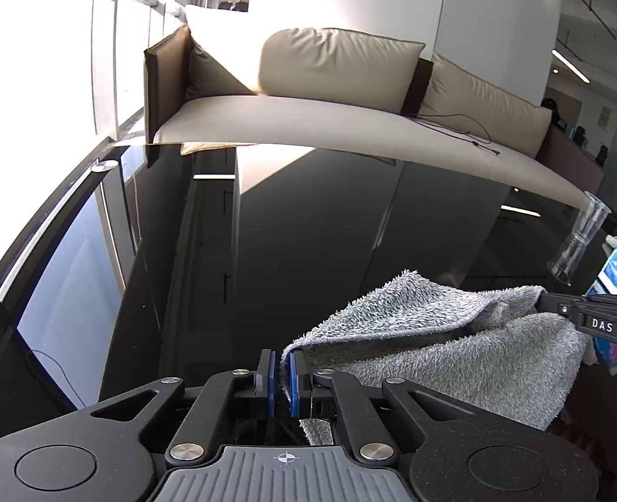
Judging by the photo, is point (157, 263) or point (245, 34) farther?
point (245, 34)

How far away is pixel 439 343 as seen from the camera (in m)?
0.17

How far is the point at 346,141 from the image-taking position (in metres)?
0.82

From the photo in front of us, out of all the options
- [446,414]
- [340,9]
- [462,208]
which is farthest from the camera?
[340,9]

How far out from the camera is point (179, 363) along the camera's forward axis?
0.586 feet

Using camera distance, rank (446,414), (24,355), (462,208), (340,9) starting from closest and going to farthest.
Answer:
(446,414)
(24,355)
(462,208)
(340,9)

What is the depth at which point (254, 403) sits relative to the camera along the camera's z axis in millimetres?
93

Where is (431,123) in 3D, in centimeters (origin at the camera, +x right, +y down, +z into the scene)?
(53.2, -55.3, 123.8)

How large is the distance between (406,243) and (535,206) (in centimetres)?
45.1

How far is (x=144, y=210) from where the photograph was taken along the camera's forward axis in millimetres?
305

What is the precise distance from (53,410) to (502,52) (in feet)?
7.39

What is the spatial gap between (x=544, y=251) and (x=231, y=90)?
3.686ft

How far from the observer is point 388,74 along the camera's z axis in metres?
1.18

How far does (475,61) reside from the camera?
4.695 ft

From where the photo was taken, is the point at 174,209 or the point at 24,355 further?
the point at 174,209

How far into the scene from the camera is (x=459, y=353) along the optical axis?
16.1 centimetres

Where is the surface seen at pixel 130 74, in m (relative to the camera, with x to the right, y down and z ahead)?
(-1.332, -1.408, 1.945)

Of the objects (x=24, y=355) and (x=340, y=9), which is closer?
(x=24, y=355)

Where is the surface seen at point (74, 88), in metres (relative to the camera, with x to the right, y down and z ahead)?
(-1.289, -0.972, 1.301)

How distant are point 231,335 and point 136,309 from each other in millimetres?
74

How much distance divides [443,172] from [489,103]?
1228 mm

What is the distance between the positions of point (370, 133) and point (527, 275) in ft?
2.15

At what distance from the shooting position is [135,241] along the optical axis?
10.39 inches
